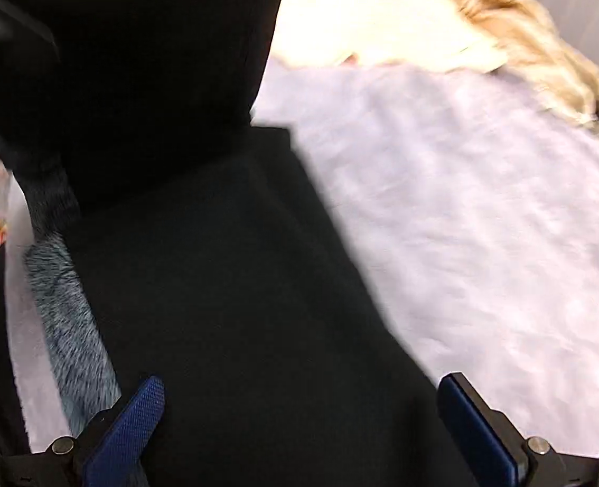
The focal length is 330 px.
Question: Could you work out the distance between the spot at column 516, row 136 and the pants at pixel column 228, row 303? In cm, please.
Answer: The vector from the spot at column 516, row 136 to the pants at pixel column 228, row 303 has a length of 39.6 centimetres.

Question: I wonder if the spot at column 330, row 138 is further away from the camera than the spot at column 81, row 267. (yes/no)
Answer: Yes

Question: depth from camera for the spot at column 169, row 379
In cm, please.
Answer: The spot at column 169, row 379 sits 13.5 centimetres from the camera.

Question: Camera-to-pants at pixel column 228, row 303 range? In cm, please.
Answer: The depth of the pants at pixel column 228, row 303 is 16.4 centimetres.

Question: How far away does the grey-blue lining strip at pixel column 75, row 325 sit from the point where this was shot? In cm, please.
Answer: The z-distance from the camera to the grey-blue lining strip at pixel column 75, row 325 is 14.4 centimetres.

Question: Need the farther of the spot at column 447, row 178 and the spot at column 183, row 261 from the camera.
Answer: Looking at the spot at column 447, row 178 and the spot at column 183, row 261, the one further back is the spot at column 447, row 178.

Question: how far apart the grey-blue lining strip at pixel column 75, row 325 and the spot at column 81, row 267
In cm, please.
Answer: The distance from the grey-blue lining strip at pixel column 75, row 325 to the spot at column 81, row 267 is 3.7 centimetres.

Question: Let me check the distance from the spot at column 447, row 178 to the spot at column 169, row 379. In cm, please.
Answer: distance from the spot at column 447, row 178 to the spot at column 169, row 379 is roughly 26.4 centimetres

